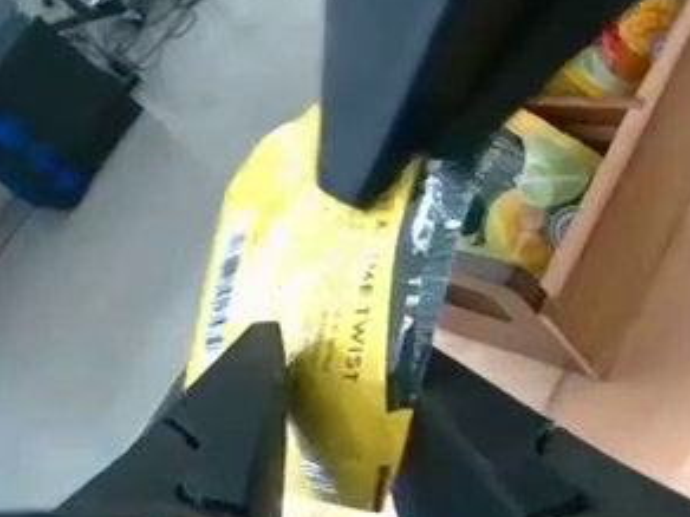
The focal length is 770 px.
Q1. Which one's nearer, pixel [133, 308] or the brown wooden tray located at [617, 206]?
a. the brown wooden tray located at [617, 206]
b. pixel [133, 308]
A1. a.

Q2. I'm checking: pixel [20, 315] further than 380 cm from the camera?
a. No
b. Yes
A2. a.

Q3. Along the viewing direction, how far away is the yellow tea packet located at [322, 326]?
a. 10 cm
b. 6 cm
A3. a.

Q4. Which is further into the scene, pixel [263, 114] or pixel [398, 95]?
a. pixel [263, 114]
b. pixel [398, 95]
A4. a.

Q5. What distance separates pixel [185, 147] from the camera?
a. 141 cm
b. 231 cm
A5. b.

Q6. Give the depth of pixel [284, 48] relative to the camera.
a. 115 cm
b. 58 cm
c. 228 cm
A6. c.

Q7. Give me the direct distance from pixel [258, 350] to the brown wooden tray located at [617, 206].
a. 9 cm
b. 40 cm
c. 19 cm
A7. c.

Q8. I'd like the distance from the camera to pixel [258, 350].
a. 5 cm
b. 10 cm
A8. b.

